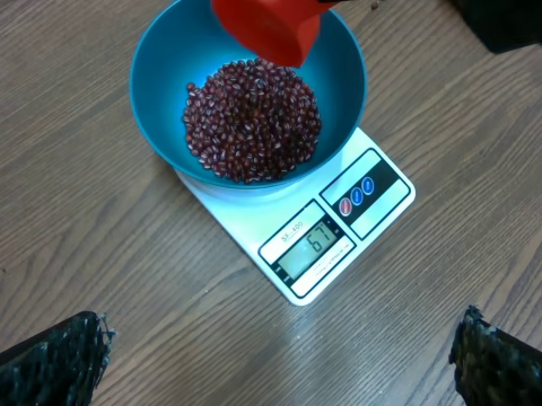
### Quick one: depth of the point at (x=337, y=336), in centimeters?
30.7 centimetres.

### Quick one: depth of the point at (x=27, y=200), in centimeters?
33.8 centimetres.

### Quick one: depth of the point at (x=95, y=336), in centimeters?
9.4 centimetres.

